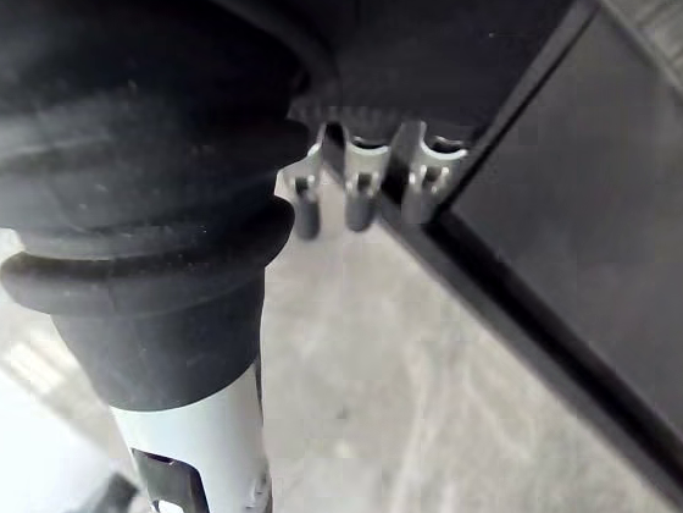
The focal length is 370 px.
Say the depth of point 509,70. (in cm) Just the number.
6.9

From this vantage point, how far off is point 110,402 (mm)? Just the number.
66

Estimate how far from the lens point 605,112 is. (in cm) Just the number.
25.6

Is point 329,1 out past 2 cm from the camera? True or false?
True.

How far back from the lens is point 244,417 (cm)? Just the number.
7.6

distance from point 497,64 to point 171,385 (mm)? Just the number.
79

